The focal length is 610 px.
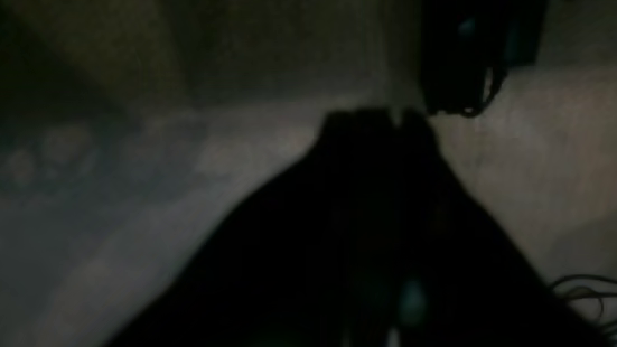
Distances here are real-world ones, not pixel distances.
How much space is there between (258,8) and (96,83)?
241mm

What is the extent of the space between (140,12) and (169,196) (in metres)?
0.312

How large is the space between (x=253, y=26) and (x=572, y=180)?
0.590 m

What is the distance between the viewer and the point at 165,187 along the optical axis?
0.948 metres

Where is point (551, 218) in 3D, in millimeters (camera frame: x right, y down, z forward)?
(434, 81, 1051)

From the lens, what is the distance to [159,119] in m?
0.859

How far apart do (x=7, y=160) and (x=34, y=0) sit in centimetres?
28.0

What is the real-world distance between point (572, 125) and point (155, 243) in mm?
698

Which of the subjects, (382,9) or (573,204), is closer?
(382,9)

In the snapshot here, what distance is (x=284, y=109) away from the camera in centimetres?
84.6

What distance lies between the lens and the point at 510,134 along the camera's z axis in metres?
0.915

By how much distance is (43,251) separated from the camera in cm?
105.1

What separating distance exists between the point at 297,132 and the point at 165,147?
0.622 ft

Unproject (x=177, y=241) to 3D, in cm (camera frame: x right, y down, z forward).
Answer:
(-21.5, 11.4, 103.3)

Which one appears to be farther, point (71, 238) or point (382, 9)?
point (71, 238)

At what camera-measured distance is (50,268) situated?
3.539ft

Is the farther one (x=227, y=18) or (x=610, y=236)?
(x=610, y=236)

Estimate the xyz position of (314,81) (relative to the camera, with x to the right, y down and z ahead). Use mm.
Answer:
(9, -122, 813)

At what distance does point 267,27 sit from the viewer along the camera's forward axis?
0.756 m

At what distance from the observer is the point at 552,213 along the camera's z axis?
104.1cm

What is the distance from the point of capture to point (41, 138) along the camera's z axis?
88.3cm
